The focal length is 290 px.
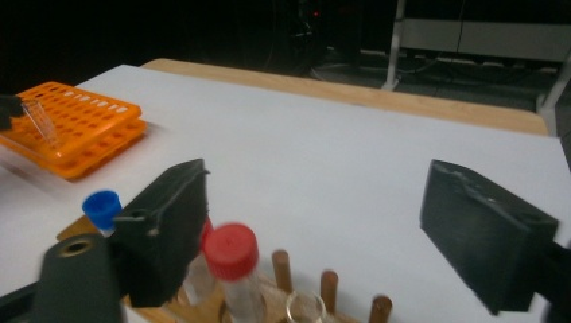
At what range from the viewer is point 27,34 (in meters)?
0.988

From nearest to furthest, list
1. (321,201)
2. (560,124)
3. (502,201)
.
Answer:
(502,201), (321,201), (560,124)

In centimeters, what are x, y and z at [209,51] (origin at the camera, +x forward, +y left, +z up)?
(171.5, 44.3, 64.3)

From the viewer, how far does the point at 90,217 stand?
14.1 cm

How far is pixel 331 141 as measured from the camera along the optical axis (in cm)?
37.5

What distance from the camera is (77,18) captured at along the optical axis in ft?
3.697

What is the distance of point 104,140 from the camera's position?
37.7cm

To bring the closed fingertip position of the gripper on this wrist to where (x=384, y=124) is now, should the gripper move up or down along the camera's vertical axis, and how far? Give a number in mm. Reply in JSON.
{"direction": "up", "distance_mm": 56}

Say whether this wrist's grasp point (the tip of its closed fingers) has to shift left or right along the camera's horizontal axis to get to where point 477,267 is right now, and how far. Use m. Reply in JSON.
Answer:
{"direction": "right", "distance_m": 0.038}

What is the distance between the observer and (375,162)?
0.337m

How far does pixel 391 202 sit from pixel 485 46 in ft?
5.129

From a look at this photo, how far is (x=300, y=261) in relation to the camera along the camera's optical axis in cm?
25.0

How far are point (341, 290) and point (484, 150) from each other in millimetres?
243

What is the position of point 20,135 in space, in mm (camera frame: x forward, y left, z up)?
(365, 332, 32)

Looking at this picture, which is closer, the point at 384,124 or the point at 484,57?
the point at 384,124

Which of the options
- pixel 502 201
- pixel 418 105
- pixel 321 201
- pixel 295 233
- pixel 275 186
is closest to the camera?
pixel 502 201

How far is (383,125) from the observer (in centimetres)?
39.2

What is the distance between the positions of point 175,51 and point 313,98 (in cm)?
144.7

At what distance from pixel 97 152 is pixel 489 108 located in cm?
55.2

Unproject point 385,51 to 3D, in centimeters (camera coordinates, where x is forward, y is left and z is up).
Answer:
(210.8, -73.0, 79.1)

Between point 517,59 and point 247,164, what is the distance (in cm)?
208.3

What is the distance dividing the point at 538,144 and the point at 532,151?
0.017 meters

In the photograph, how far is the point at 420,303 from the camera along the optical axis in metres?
0.215

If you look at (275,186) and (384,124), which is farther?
(384,124)

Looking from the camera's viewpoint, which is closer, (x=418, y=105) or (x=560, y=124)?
(x=418, y=105)

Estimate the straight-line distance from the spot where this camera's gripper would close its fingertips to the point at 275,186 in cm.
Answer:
21.2

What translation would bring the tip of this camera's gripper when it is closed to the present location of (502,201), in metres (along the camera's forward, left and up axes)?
(-0.046, -0.041, -0.003)
